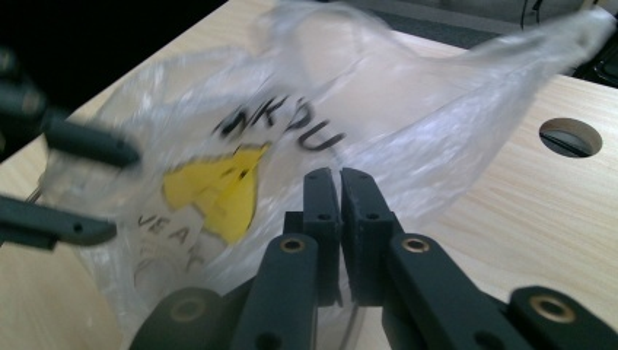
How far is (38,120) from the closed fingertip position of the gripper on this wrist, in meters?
0.127

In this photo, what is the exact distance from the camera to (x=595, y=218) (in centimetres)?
25.5

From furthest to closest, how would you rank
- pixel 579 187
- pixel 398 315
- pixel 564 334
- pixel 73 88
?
pixel 73 88 → pixel 579 187 → pixel 398 315 → pixel 564 334

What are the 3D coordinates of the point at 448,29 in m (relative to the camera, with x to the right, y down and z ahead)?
(0.622, -0.644, 1.402)

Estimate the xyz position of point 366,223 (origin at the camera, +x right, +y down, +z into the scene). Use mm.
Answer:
(14, 12, 77)

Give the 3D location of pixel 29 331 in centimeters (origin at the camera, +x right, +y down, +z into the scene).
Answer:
(-24.9, 14.1, 28.3)

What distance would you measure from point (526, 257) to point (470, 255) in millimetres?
42

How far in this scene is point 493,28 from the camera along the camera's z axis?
1.345 m

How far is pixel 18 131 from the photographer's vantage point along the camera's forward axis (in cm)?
13.2

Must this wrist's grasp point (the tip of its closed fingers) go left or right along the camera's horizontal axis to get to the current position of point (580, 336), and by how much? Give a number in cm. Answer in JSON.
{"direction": "right", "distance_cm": 3.1}

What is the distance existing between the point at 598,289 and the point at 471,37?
1.388 meters

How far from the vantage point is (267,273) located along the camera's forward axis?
6.1 centimetres

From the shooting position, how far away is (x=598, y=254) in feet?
0.787

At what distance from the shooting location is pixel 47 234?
0.115 meters

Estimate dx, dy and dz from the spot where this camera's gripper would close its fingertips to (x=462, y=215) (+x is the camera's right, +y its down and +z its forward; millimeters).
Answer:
(126, 29, 163)

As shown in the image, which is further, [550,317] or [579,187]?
[579,187]

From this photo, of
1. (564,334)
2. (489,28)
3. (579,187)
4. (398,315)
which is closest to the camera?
(564,334)

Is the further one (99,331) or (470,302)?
(99,331)

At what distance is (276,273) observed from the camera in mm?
61

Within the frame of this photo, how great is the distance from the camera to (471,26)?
1.383 meters

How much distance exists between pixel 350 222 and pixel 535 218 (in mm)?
252

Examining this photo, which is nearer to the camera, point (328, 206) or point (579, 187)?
point (328, 206)

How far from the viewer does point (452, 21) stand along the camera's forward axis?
4.696 ft

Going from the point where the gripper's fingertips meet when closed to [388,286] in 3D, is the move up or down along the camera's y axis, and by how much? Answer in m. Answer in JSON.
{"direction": "down", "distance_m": 0.021}

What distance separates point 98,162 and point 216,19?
47.7 centimetres

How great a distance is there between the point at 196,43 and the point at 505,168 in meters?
0.465
